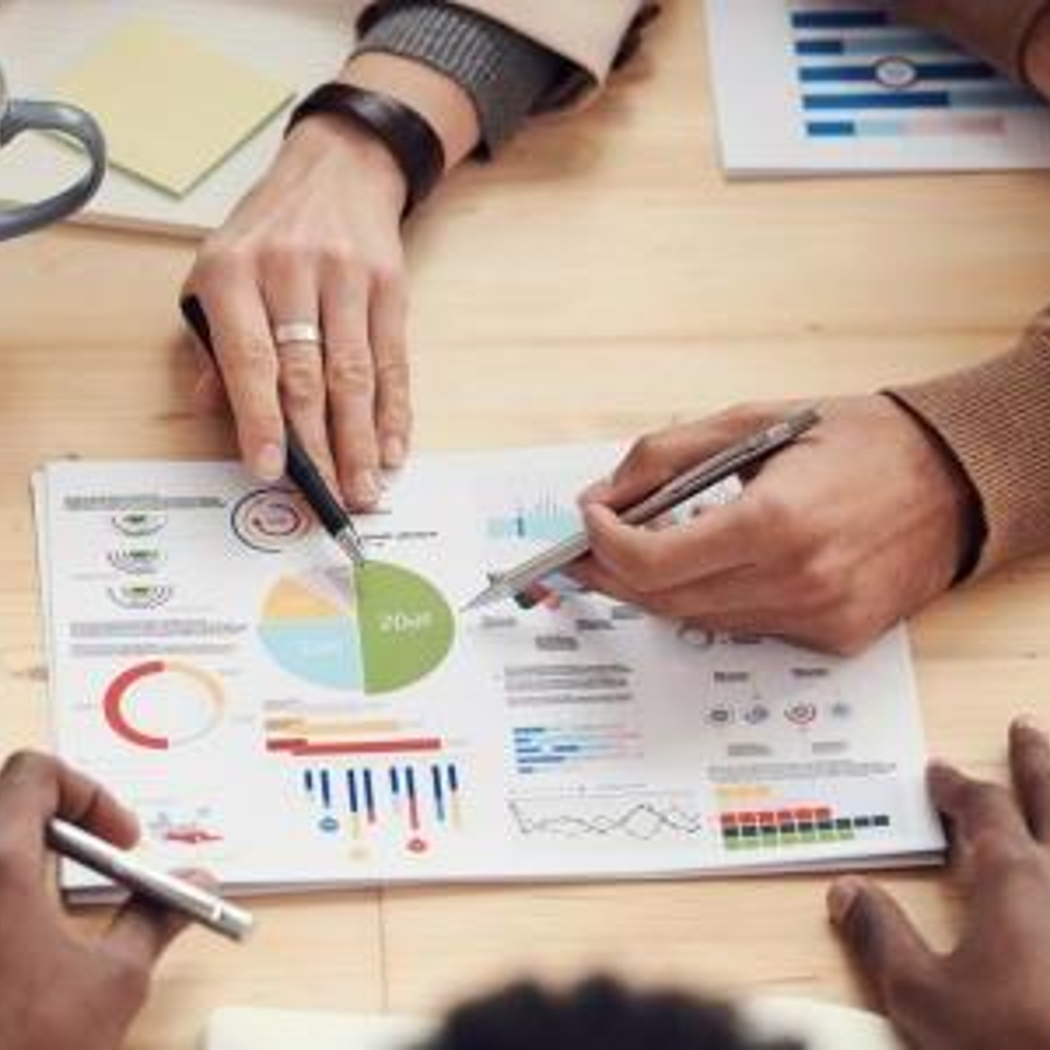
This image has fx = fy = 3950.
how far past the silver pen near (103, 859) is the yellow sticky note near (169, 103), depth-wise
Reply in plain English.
Estimated 0.25 meters.
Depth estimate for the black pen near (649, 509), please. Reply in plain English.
Roughly 1.32 meters from the viewpoint.
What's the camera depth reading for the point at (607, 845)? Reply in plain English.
Its depth is about 1.26 meters.
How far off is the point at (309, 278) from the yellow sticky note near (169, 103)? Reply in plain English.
My estimate is 0.11 meters.
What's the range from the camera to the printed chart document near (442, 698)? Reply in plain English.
Depth: 1.29 meters.
